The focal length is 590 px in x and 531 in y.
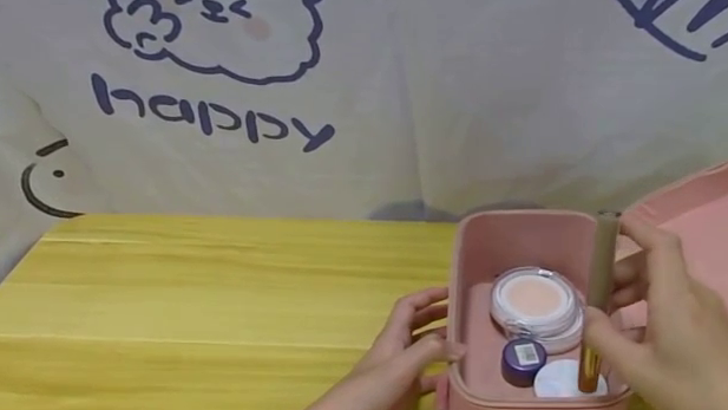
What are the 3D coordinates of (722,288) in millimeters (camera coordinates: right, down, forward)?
(245, 62, 368)

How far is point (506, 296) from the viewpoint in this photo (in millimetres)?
481

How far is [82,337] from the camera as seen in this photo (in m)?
0.557

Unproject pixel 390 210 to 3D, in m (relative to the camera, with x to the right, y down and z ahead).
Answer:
(0.030, 0.007, 0.632)

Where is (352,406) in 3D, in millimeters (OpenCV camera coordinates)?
(-7, 136, 358)

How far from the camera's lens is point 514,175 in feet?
1.837

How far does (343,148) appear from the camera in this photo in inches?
22.77

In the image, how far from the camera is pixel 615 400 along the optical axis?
1.082ft

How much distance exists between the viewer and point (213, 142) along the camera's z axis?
0.603 m

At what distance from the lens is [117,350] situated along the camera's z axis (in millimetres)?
539

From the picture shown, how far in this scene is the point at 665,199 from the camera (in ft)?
1.431

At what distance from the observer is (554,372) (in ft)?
1.386
